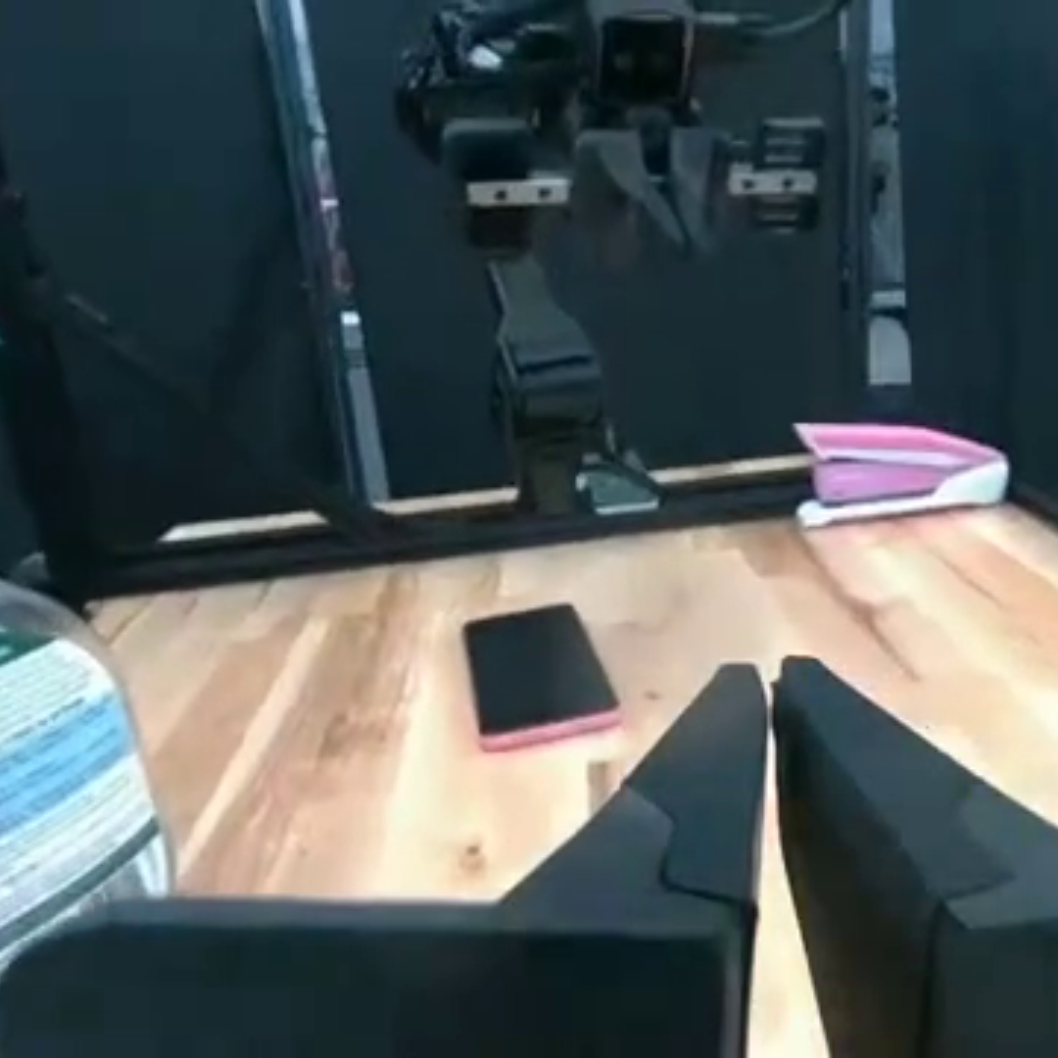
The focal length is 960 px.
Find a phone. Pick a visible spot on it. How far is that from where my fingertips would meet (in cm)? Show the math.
Where the fingertips would meet: pixel (766, 697), depth ~ 10.9 cm
Phone: pixel (539, 680), depth ~ 53.1 cm
Forward = object depth - fingertip depth = 53.1 - 10.9 = 42.2 cm
Right of the fingertips ~ -8.5 cm
Down from the fingertips ~ 6.3 cm
Straight-line distance = sqrt(forward**2 + right**2 + down**2) = sqrt(42.2**2 + (-8.5)**2 + 6.3**2) = 43.5 cm
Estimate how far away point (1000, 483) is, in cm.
76.2
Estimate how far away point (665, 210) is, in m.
0.421
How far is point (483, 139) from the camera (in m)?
0.434
